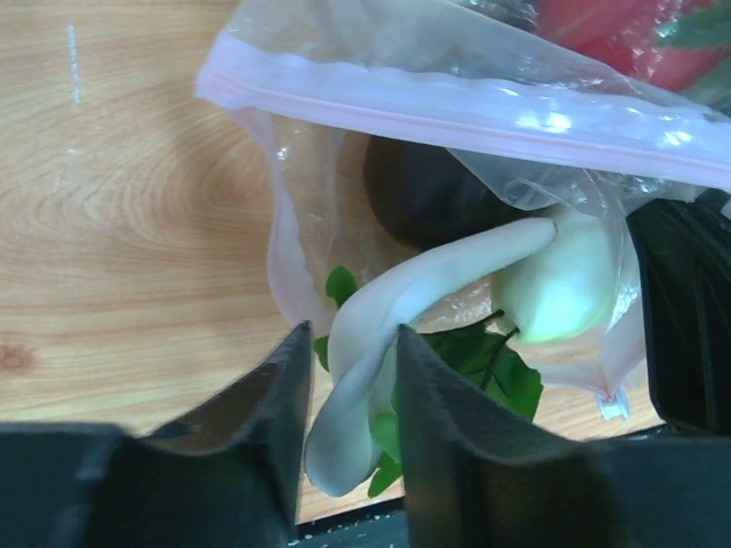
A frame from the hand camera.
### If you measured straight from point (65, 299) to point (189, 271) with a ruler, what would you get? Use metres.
Looks like 0.043 m.

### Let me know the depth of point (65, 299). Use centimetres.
Its depth is about 17.2 cm.

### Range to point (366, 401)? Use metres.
I'd say 0.132 m.

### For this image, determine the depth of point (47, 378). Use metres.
0.179 m, roughly.

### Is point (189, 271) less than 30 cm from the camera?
yes

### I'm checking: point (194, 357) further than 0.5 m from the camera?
no

